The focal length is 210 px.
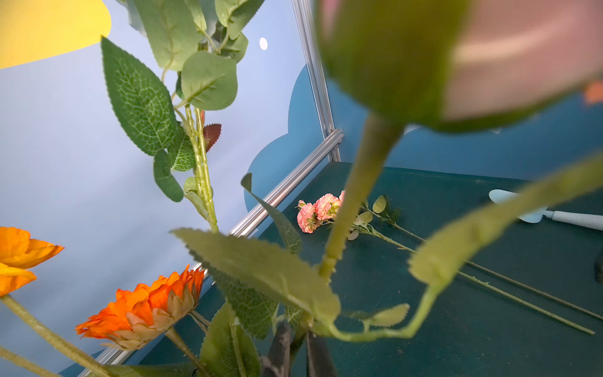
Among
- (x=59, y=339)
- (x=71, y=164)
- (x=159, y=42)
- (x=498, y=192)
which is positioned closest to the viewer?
(x=159, y=42)

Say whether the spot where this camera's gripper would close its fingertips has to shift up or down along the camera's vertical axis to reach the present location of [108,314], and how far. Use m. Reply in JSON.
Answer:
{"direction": "down", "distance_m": 0.020}

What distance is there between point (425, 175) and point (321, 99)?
36.9cm

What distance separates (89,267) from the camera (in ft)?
1.20

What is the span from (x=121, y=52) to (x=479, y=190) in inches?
25.42

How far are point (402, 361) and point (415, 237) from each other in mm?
227

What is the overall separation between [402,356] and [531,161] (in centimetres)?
49.0

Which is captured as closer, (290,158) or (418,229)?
(418,229)

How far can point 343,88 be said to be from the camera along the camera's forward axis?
53mm

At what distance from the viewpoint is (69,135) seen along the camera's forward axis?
0.32 m

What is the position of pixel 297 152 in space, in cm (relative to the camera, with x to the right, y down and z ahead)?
(0.0, -15.0, 65.3)

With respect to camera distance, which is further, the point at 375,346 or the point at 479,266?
the point at 479,266

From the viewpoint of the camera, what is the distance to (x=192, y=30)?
0.368ft

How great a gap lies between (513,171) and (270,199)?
591 mm

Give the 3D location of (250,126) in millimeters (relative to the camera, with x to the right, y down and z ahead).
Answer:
(-117, -179, 522)

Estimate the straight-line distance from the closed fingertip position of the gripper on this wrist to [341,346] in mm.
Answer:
318

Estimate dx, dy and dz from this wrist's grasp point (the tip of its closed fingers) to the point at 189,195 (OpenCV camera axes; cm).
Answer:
(-7.7, -5.7, 5.6)

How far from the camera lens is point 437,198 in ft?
1.68

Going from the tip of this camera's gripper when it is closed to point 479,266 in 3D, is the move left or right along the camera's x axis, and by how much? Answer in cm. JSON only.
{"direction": "right", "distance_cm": 32.4}

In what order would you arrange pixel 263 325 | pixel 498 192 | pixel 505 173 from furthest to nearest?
pixel 505 173, pixel 498 192, pixel 263 325

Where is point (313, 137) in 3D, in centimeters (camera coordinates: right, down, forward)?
(5.4, -20.1, 68.5)

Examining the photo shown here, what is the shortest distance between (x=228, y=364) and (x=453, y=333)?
33.2 cm

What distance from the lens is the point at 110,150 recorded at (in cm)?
35.1

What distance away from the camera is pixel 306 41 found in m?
0.56

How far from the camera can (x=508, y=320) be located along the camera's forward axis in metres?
0.31

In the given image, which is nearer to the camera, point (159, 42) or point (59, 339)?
point (159, 42)

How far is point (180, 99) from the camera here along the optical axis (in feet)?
0.44
